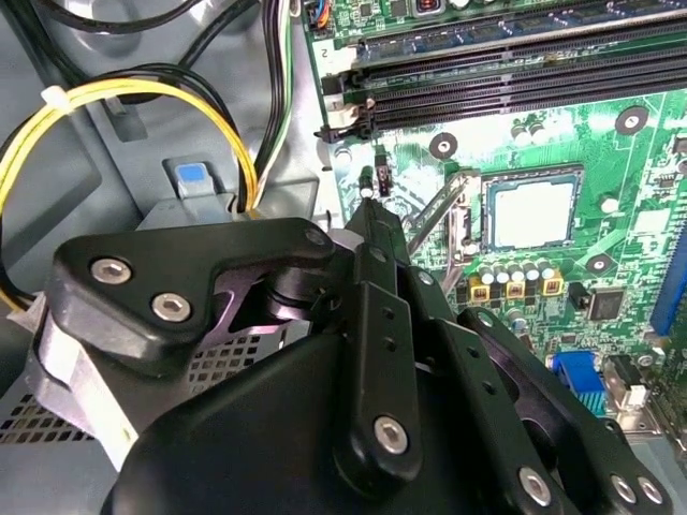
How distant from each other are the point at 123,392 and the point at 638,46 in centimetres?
19.3

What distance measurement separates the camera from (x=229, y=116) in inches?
5.93

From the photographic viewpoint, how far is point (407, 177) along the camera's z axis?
0.193m

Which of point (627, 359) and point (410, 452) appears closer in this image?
point (410, 452)

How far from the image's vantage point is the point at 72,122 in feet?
0.613

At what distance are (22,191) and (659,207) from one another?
26.7 centimetres

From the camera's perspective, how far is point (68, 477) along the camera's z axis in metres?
0.101

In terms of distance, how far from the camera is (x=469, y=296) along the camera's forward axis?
0.746 ft

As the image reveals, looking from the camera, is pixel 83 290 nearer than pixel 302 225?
Yes

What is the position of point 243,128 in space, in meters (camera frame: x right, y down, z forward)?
(-0.045, -0.058, 0.194)

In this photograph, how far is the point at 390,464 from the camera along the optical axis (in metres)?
0.060

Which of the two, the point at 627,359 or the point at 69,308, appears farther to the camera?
the point at 627,359

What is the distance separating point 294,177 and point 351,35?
71mm

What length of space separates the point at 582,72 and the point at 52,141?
0.209m

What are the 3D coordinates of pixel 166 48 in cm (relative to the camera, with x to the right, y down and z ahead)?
(-7.3, -8.5, 17.5)

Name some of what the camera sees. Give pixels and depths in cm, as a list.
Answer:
- cpu (536, 212): 19.2 cm

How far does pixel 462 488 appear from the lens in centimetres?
7.0

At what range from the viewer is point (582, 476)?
8.3 cm
